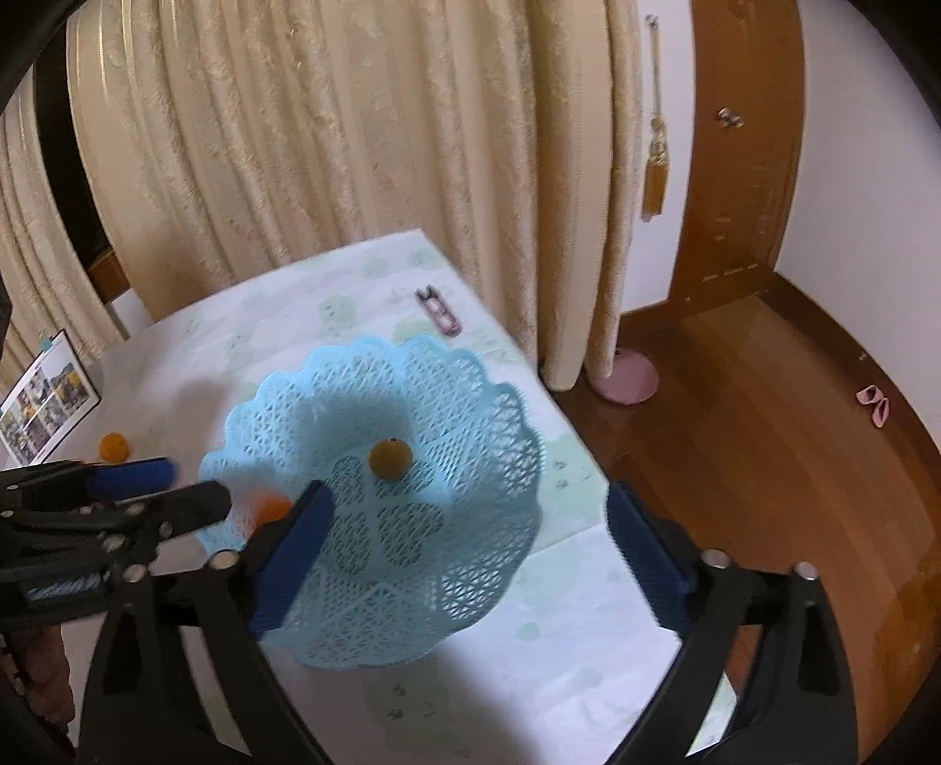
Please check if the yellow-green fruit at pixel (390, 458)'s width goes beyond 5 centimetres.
no
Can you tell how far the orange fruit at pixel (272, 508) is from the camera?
roughly 18.7 centimetres
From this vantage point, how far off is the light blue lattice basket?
roughly 23.1 centimetres
